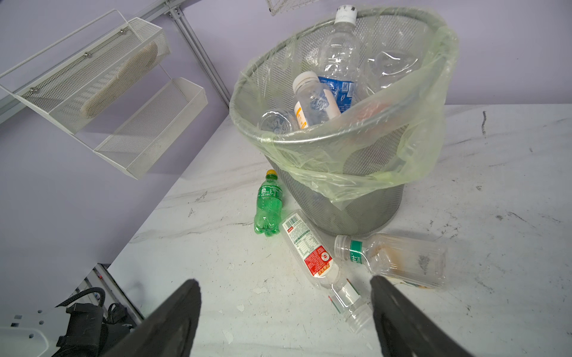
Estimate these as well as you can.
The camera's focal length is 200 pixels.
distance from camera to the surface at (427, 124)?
18.8 cm
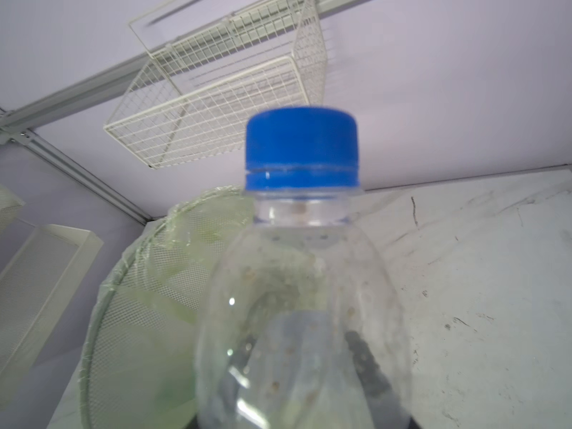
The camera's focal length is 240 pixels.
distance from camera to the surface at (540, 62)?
31.8 cm
